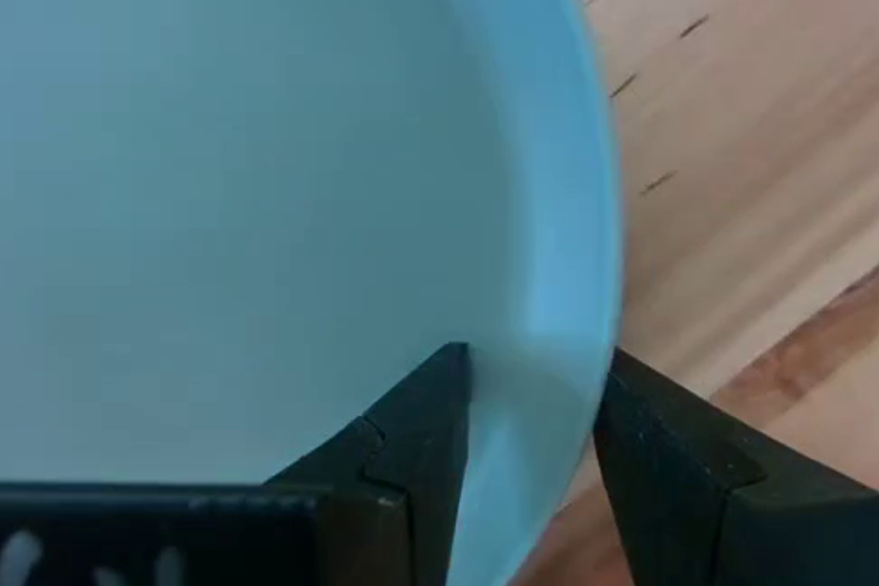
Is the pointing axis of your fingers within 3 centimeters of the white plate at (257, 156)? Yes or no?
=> No
